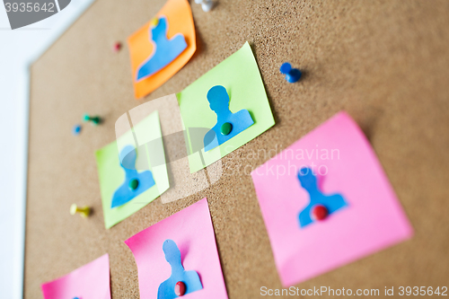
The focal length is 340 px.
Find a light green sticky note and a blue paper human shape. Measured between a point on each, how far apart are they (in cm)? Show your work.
Light green sticky note: pixel (240, 99), depth ≈ 24.4 cm
Blue paper human shape: pixel (224, 118), depth ≈ 24.7 cm
Gap in the image plane ≈ 1.8 cm
Depth gap = 24.7 − 24.4 = 0.3 cm
Total distance = √(gap in the image plane² + depth gap²) = √(1.8² + 0.3²) = 1.8 cm
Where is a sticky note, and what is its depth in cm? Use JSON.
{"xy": [334, 180], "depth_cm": 19.9}
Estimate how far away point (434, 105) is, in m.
0.185
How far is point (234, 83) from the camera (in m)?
0.250
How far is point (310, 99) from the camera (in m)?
0.218
